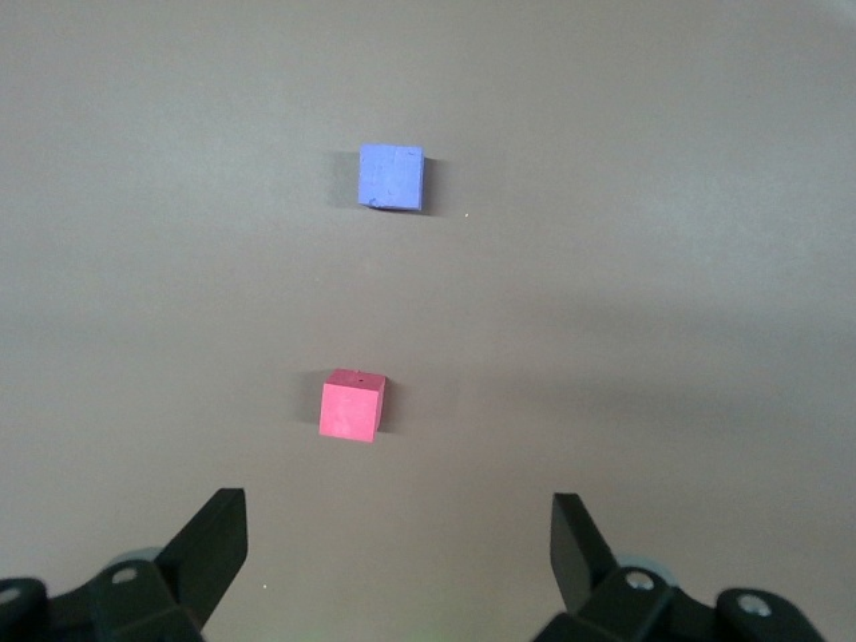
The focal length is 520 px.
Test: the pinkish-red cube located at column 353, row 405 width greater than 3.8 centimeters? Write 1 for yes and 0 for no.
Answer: 1
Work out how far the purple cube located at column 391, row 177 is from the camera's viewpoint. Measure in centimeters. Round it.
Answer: 51
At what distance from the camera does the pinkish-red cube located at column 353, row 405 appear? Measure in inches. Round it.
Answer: 22
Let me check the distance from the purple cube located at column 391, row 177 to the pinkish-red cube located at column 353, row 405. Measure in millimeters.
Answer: 240
